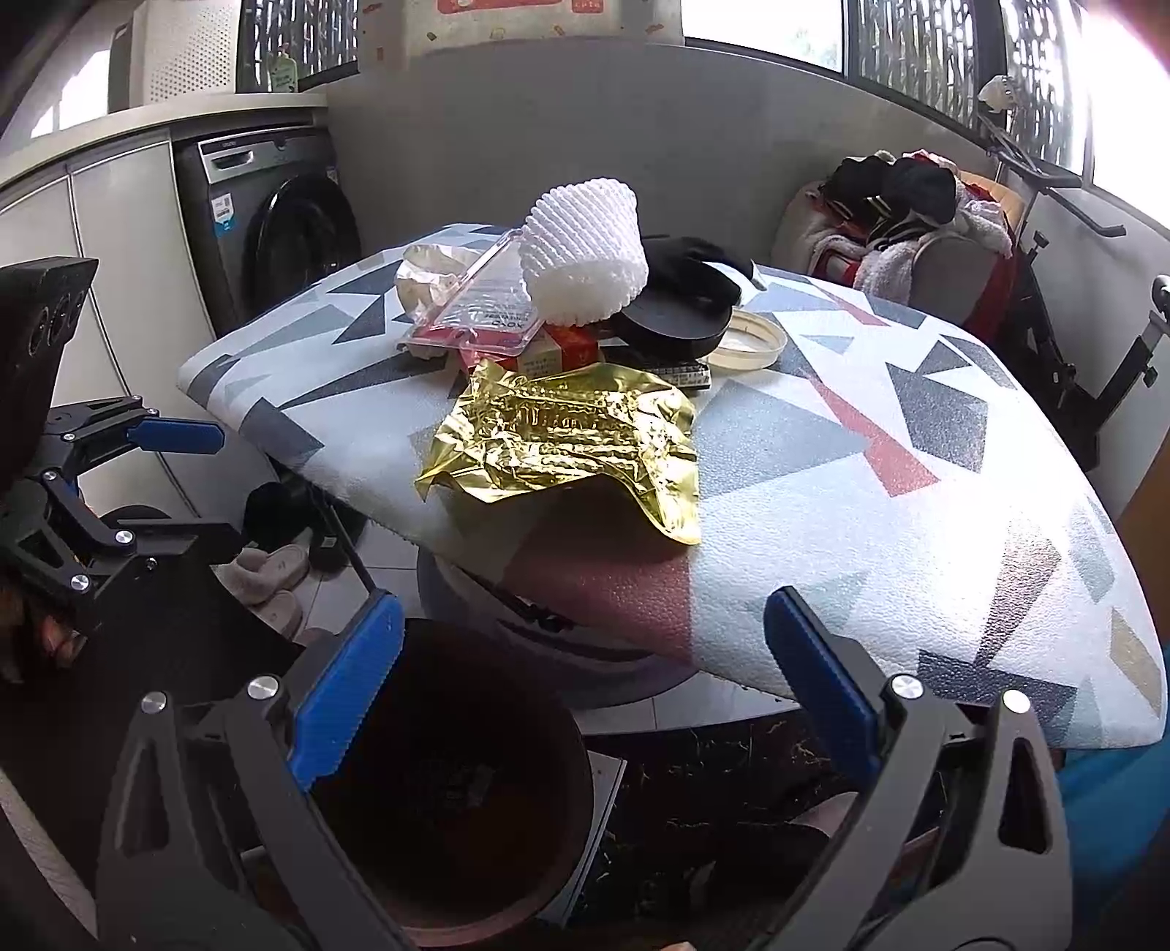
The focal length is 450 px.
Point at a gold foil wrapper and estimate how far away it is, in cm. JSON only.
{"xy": [518, 434], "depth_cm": 21.8}
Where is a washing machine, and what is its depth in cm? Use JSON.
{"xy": [270, 222], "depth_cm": 68.8}
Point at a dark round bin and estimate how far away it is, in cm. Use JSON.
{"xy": [457, 800], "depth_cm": 32.7}
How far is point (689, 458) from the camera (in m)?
0.23
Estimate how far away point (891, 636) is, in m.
0.15
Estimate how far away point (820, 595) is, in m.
0.17
